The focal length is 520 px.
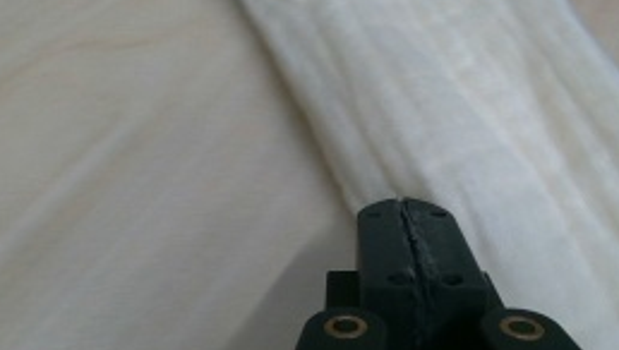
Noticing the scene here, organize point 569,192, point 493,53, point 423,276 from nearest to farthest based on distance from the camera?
point 423,276
point 569,192
point 493,53

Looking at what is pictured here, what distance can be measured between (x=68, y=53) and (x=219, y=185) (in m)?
0.05

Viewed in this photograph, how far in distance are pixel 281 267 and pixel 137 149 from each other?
0.04 meters

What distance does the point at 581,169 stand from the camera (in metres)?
0.10

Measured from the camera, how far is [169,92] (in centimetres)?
13.2

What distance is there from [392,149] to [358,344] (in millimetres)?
47

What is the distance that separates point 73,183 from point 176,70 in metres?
0.04

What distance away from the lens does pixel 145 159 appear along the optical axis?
12.4cm

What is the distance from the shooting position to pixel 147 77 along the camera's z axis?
0.13 m

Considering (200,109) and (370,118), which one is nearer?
(370,118)

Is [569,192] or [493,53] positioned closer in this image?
[569,192]

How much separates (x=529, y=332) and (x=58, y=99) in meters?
0.12

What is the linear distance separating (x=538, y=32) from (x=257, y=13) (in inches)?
2.79

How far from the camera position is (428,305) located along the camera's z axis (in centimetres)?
7.4

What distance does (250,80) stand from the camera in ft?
0.44

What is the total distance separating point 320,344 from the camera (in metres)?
0.07

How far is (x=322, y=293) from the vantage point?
0.11m

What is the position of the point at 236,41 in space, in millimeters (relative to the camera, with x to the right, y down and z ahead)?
(-18, -34, 139)

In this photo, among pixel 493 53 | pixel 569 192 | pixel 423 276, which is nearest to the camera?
pixel 423 276

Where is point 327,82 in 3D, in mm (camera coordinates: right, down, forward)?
(4, -20, 116)

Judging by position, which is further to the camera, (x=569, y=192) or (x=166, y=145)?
(x=166, y=145)

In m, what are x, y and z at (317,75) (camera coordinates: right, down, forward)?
(0.002, -0.023, 0.123)

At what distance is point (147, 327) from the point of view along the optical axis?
4.25 inches
